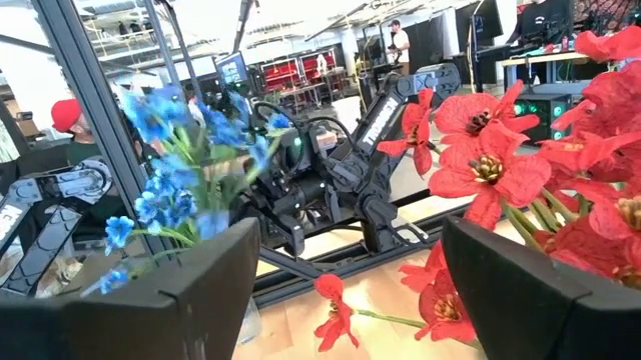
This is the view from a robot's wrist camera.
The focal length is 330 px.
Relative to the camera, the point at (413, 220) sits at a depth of 29 inches.
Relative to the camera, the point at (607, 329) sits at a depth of 2 inches.
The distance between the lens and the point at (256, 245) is 4 inches.
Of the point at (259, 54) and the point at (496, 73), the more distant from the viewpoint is the point at (259, 54).
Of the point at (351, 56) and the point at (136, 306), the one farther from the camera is the point at (351, 56).
